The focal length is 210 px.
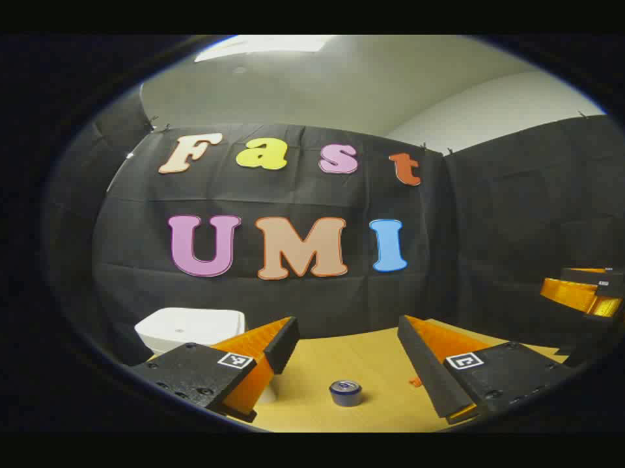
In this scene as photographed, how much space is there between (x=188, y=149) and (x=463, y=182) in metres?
1.391

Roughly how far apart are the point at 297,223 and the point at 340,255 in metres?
0.218

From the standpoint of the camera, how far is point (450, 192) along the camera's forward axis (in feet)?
2.855

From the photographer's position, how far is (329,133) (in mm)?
923

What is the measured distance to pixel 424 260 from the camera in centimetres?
80.3

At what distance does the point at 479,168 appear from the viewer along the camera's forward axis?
28.24 inches

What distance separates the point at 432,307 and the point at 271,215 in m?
0.860

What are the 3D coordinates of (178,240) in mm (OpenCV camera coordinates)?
(-534, 25, 684)

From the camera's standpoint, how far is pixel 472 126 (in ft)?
2.662

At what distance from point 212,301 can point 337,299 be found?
0.492m

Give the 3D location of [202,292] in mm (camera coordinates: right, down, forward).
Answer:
(-430, 242, 676)

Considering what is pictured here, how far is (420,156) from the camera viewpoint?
0.898 meters

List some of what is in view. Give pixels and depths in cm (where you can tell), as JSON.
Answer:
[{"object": "round metal can", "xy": [344, 392]}, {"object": "wooden table", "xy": [365, 364], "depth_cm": 52.5}]

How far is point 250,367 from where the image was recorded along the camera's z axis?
0.235 feet

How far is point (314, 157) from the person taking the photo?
885 millimetres

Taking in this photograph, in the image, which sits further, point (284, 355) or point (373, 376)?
point (373, 376)

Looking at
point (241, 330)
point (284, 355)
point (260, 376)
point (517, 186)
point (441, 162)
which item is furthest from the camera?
point (441, 162)
